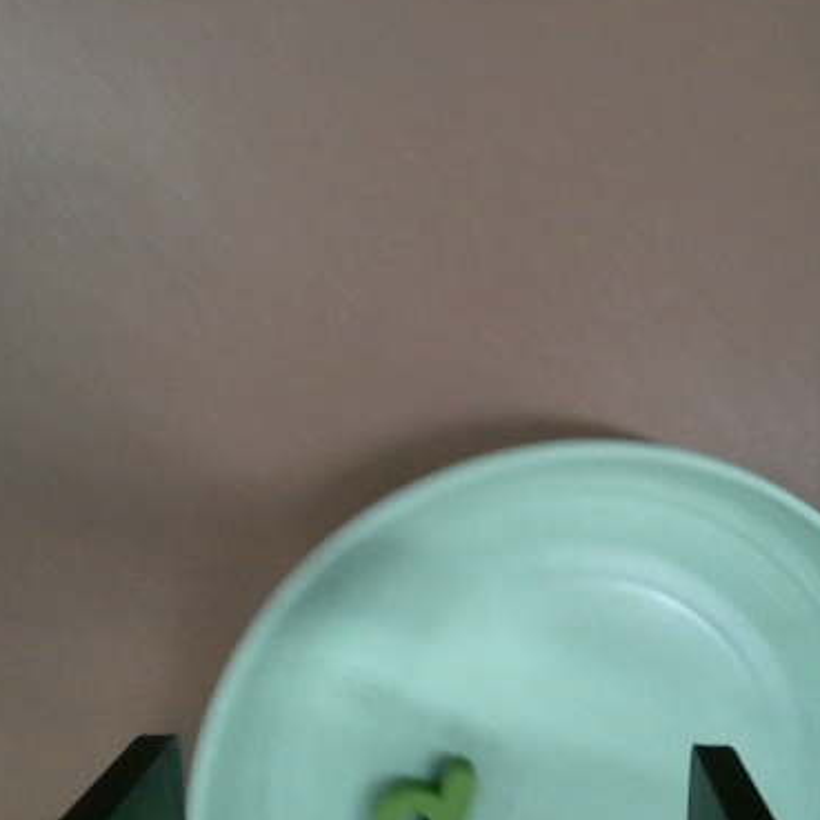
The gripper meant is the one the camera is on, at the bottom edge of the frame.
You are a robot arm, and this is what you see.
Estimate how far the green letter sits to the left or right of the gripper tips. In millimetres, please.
Left: 9 millimeters
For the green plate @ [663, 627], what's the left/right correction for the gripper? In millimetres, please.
Right: 57 millimeters
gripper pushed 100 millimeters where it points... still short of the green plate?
No
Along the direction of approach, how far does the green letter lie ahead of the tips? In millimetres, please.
Roughly 66 millimeters
